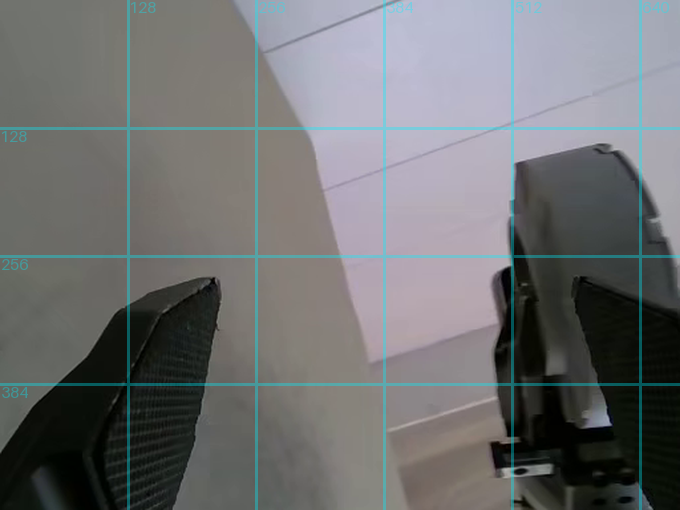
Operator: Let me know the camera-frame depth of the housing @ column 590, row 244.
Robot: 13.7 centimetres
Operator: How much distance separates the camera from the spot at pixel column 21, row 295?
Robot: 15.0 centimetres
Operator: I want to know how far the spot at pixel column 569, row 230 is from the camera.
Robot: 14.0 centimetres
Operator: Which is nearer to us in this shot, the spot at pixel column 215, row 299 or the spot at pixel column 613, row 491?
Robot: the spot at pixel column 215, row 299
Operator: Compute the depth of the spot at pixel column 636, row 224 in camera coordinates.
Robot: 13.9 centimetres
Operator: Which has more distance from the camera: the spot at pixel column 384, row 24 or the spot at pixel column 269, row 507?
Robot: the spot at pixel column 384, row 24
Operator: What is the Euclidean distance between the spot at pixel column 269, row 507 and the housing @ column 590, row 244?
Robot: 19.8 centimetres
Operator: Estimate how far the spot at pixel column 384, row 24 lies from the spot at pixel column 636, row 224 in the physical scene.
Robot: 63.6 centimetres
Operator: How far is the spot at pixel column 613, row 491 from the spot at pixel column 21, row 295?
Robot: 22.3 centimetres
